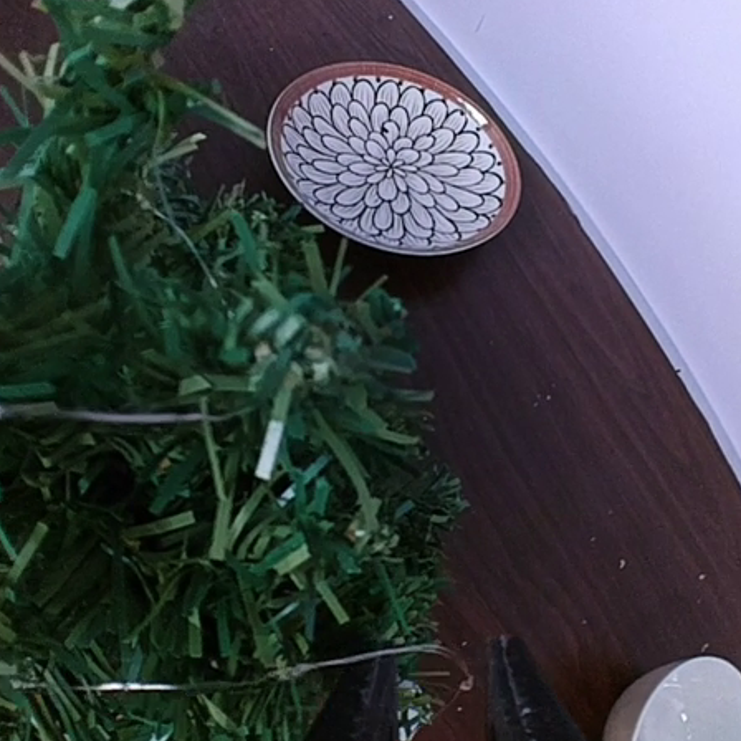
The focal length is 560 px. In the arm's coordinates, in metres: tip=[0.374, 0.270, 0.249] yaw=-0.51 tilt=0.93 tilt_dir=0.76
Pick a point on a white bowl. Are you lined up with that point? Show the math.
White bowl: at (687, 715)
Spot straight below the gripper: (294, 633)
Offset right in the picture: about 0.267 m
Offset up in the picture: about -0.078 m
Picture right, in the arm's axes = (cos(yaw), sin(yaw)) = (cos(-0.51), sin(-0.51)) = (0.873, -0.488)
Picture up, in the arm's axes = (-sin(yaw), cos(yaw)) = (0.488, 0.873)
Move = offset right * picture right + offset up * picture up = 0.267 * (0.873, -0.488) + (-0.078) * (0.488, 0.873) = (0.195, -0.198) m
Goal = tip + move = (0.374, 0.270) + (0.195, -0.198) = (0.569, 0.072) m
Distance to move = sqrt(0.195^2 + (-0.198)^2) = 0.278 m
Lined up (within 0.02 m)? 0.278 >= 0.02, so no
